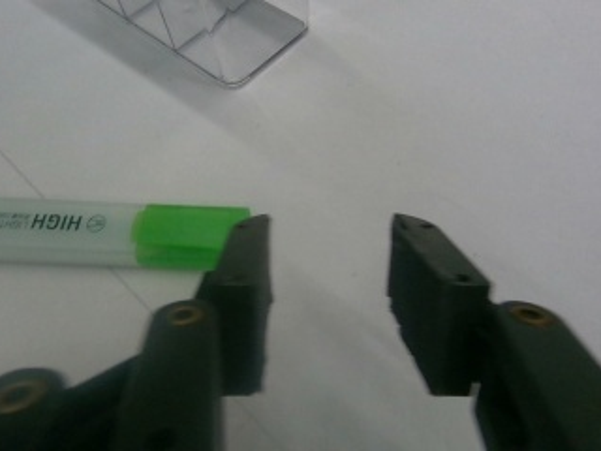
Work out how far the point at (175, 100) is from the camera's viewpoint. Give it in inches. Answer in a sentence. It's 7.6 inches away.
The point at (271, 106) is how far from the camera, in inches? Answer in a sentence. Its depth is about 7.5 inches.
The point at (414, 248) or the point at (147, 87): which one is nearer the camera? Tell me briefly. the point at (414, 248)
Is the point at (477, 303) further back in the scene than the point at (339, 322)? no
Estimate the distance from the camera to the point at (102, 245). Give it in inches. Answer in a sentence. It's 5.8 inches away.
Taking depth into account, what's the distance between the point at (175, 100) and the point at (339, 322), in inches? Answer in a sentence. They're about 5.1 inches apart.
